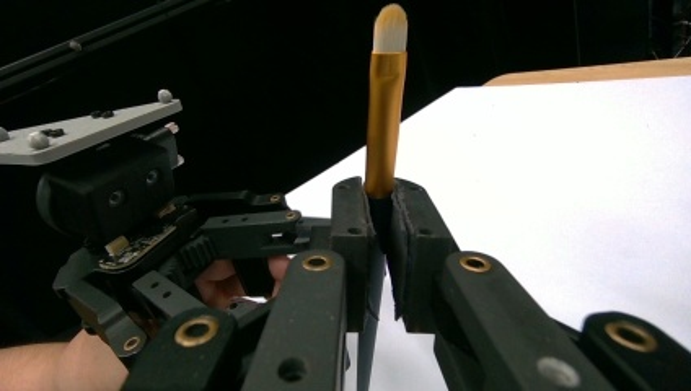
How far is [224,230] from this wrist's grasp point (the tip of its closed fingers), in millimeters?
90

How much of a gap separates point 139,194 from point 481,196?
25.8 cm

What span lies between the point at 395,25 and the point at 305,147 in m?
1.097

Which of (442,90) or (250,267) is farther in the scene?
(442,90)

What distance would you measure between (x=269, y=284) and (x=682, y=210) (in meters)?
0.246

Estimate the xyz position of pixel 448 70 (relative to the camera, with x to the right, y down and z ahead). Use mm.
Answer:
(421, -503, 1426)

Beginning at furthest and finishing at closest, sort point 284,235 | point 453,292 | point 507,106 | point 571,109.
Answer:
point 507,106, point 571,109, point 284,235, point 453,292

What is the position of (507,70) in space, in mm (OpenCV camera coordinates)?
(627, -479, 1357)

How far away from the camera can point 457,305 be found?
6.6 cm

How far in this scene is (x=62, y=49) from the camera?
0.807m

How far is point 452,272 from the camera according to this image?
0.069 meters

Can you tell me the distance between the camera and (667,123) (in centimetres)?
28.6

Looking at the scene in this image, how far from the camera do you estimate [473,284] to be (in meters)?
0.065

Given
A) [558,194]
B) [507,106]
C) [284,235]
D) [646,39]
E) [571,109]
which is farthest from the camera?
[646,39]

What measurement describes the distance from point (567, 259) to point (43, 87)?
1065mm

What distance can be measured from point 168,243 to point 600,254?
0.236 meters

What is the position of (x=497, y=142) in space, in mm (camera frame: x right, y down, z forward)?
(163, -56, 377)

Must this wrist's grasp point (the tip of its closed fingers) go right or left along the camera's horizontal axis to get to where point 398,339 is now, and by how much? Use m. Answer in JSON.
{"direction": "right", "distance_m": 0.024}

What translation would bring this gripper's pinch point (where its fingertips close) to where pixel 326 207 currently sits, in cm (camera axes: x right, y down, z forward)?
(-3.0, 0.8, 30.0)

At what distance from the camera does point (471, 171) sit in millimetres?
347

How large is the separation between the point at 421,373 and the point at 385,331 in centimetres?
3.9

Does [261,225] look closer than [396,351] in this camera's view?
Yes

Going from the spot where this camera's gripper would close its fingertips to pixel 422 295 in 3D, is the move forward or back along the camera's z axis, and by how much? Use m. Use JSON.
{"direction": "back", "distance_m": 0.030}

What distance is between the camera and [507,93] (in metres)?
0.482

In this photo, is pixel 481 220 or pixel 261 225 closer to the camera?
pixel 261 225

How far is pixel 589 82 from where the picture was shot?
15.99 inches

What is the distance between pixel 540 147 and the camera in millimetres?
334
